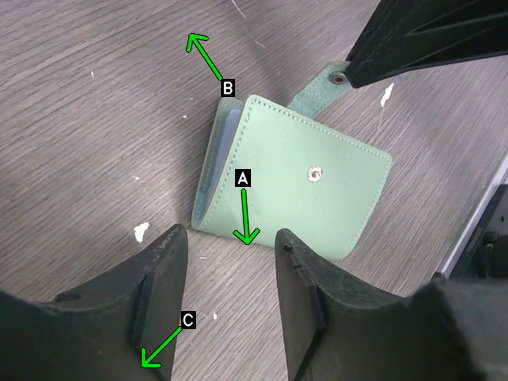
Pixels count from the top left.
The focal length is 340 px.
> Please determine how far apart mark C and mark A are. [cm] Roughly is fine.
13 centimeters
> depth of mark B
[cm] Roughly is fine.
20 centimeters
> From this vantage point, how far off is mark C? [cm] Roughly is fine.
8 centimeters
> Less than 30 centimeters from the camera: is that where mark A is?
Yep
